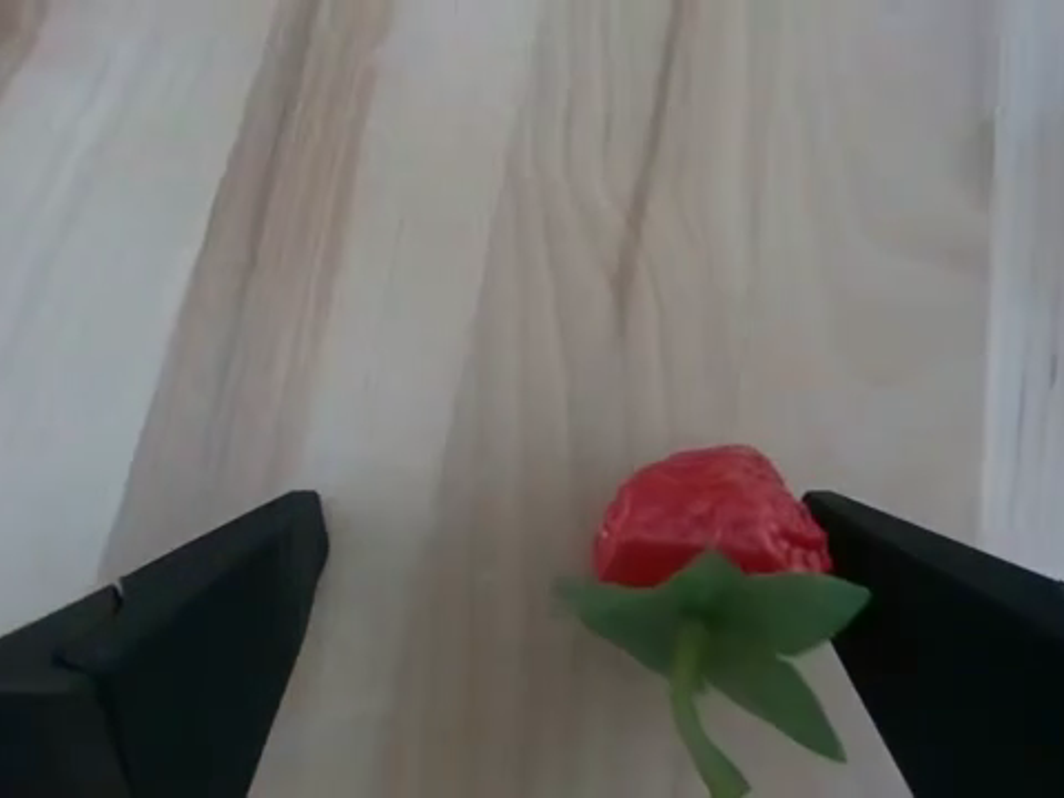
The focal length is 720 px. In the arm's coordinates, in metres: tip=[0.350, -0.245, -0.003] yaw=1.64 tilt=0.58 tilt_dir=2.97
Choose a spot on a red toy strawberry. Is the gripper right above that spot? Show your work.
Red toy strawberry: at (717, 599)
Where the gripper would land: (555, 531)
Error right in the image ≈ 0.012 m
Error up in the image ≈ -0.009 m
Image right, in the arm's axes = (cos(yaw), sin(yaw)) = (cos(1.64), sin(1.64)) = (-0.069, 0.998)
Image up, in the arm's axes = (-sin(yaw), cos(yaw)) = (-0.998, -0.069)
Move = error right * image right + error up * image up = 0.012 * (-0.069, 0.998) + (-0.009) * (-0.998, -0.069) = (0.008, 0.013) m
New position = tip + move = (0.350, -0.245) + (0.008, 0.013) = (0.358, -0.232) m
Length of the move = sqrt(0.008^2 + 0.013^2) = 0.015 m
Lined up (within 0.02 m)? 0.015 < 0.02, so yes
